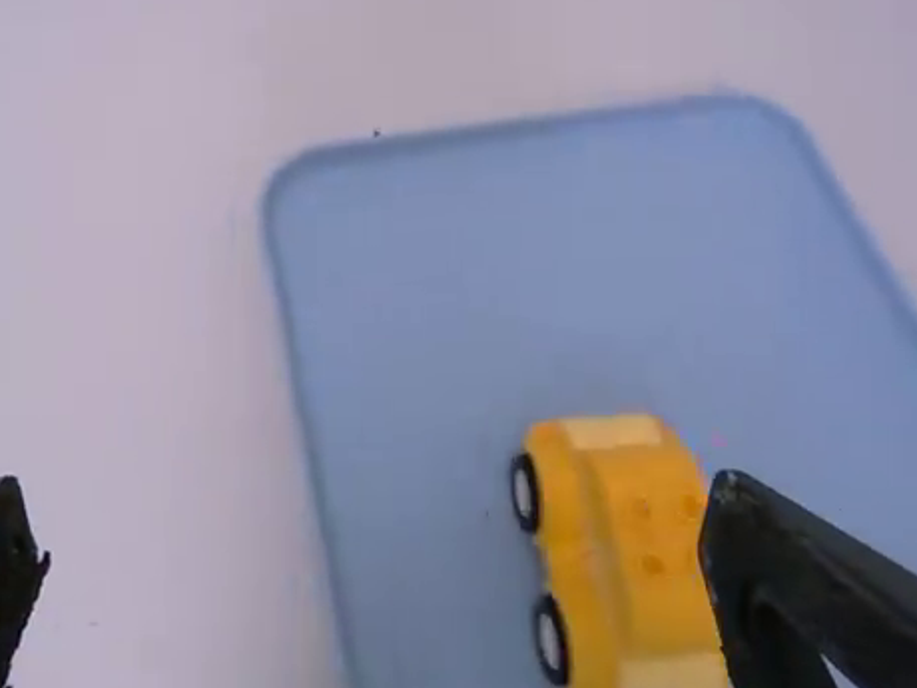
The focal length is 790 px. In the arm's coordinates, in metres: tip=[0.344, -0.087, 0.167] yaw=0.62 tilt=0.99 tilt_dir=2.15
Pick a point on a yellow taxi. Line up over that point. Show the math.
Yellow taxi: pixel (630, 545)
Spot straight below the gripper: (338, 631)
Offset right in the image ≈ 0.086 m
Offset up in the image ≈ 0.019 m
Image right, in the arm's axes = (cos(yaw), sin(yaw)) = (cos(0.62), sin(0.62)) = (0.814, 0.581)
Image up, in the arm's axes = (-sin(yaw), cos(yaw)) = (-0.581, 0.814)
Move = offset right · image right + offset up · image up = 0.086 · (0.814, 0.581) + 0.019 · (-0.581, 0.814) = (0.059, 0.065) m
New position = tip + move = (0.344, -0.087) + (0.059, 0.065) = (0.403, -0.022) m
Length of the move = √(0.059² + 0.065²) = 0.088 m
Lined up to begin with (within 0.02 m)? 0.088 ≥ 0.02, so no
